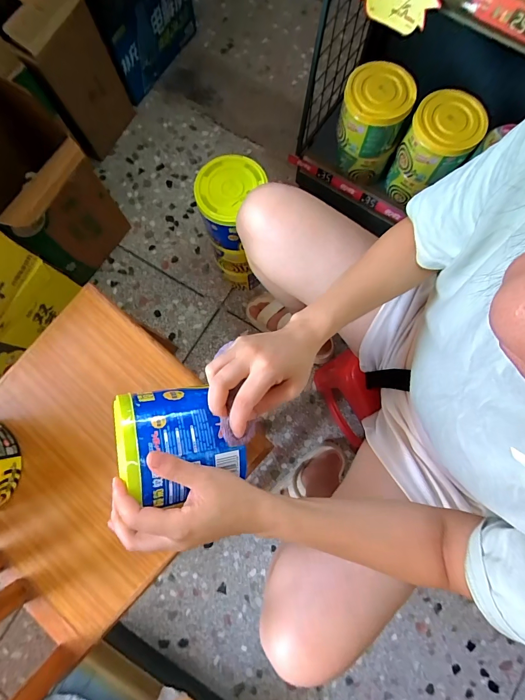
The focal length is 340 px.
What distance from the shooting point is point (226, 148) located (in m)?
1.074

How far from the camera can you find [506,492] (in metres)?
0.283

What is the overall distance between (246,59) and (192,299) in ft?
2.711

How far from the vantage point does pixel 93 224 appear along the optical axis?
2.856ft

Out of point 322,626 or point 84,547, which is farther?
point 84,547

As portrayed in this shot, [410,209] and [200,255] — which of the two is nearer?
[410,209]

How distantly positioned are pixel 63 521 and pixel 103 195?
710 millimetres

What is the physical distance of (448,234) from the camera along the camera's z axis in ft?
1.129

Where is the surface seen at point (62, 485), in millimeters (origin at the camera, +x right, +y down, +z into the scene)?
(-279, 189, 478)

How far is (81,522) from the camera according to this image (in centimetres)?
46.9

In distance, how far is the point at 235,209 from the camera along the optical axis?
619mm

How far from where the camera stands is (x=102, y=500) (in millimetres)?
472

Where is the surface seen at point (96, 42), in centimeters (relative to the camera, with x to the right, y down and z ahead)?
(-39.9, -74.1, 82.6)

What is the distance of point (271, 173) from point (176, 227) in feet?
1.054

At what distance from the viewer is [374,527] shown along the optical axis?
1.161 feet

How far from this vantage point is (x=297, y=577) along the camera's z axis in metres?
0.432

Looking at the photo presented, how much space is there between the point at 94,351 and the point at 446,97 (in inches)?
31.27

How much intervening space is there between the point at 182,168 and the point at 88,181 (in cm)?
35.7

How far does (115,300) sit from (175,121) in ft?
2.030

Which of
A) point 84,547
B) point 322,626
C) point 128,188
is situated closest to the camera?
point 322,626

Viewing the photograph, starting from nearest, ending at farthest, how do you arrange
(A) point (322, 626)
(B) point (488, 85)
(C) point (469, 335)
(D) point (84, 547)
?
(C) point (469, 335)
(A) point (322, 626)
(D) point (84, 547)
(B) point (488, 85)

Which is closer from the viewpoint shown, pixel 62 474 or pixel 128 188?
pixel 62 474

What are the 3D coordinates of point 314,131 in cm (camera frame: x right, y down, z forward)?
(14.0, -58.7, 92.4)
